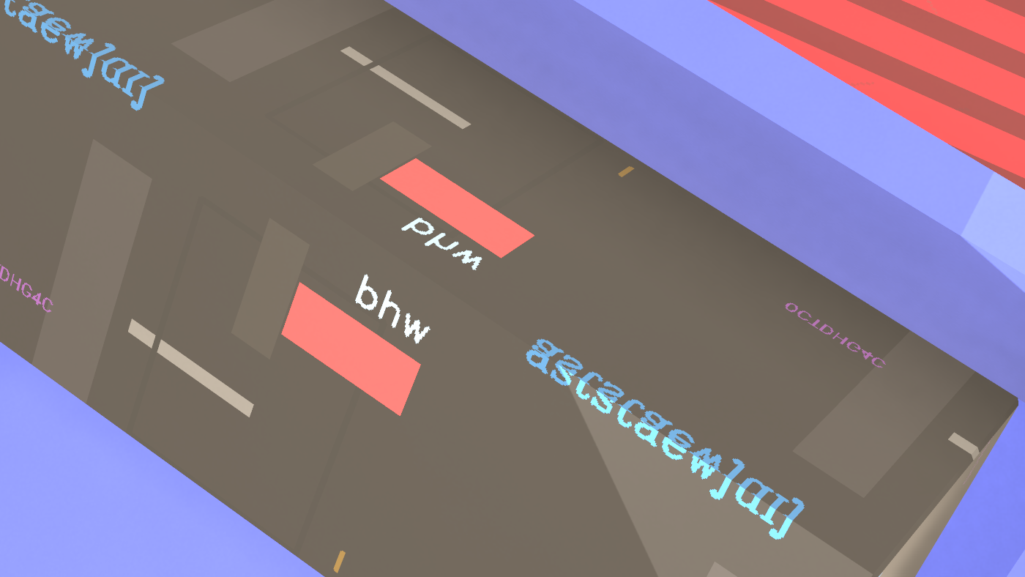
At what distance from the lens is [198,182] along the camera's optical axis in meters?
0.40

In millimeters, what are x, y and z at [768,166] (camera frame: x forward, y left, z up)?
(432, -50, 24)

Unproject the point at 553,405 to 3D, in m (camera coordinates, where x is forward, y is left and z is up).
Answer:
(0.372, -0.007, -0.020)

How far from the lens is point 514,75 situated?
19.28 inches

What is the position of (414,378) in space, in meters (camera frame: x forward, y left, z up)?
(0.385, 0.017, -0.016)

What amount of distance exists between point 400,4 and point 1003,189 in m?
0.16

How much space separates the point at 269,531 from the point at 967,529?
5.64 inches

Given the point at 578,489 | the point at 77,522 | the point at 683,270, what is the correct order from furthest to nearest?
the point at 77,522, the point at 683,270, the point at 578,489

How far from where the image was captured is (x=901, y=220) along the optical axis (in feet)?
1.34

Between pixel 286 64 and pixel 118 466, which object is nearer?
pixel 286 64

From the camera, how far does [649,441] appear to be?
36.4 centimetres

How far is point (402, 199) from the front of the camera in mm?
393

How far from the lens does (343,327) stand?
0.39m

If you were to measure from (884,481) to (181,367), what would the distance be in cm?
13.2

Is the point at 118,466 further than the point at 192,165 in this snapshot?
Yes

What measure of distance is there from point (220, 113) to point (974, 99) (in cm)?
17.7

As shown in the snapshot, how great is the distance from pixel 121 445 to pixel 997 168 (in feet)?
0.65

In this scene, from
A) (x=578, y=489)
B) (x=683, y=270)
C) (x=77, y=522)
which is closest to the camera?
(x=578, y=489)

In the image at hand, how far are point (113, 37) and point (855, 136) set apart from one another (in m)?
0.14

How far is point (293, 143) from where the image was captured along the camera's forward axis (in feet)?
1.30

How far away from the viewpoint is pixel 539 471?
1.242 feet

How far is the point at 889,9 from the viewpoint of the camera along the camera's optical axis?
19.38 inches

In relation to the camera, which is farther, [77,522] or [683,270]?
[77,522]
